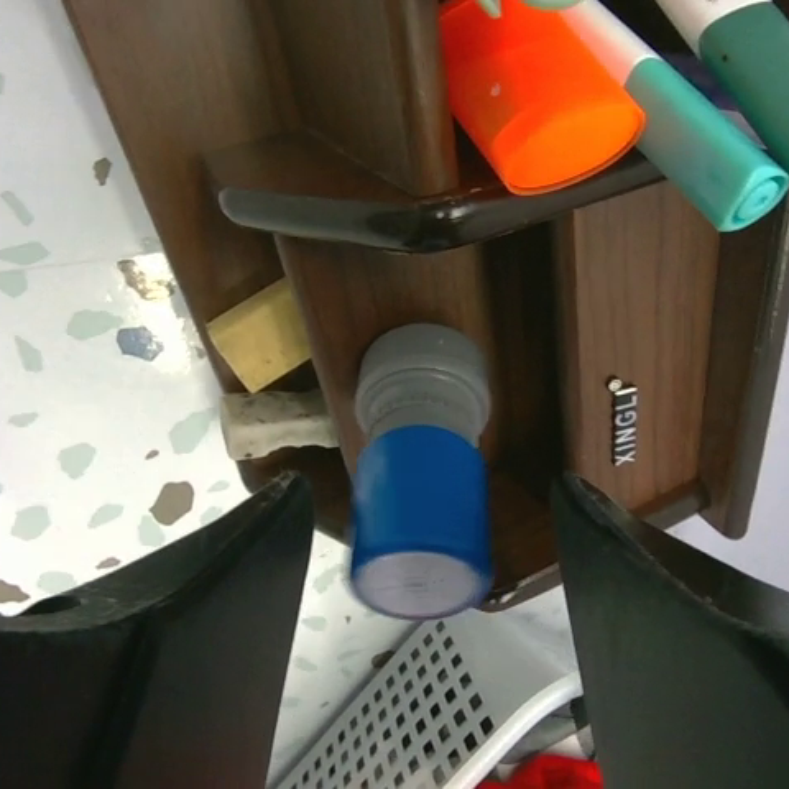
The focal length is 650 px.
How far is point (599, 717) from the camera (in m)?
0.110
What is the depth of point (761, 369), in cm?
15.1
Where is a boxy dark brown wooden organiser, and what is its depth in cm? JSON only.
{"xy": [285, 127], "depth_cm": 16.8}
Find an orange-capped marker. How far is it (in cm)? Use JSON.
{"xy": [541, 107], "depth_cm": 9.7}
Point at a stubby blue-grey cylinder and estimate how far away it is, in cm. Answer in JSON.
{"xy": [419, 562], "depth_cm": 11.9}
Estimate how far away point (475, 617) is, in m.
0.339
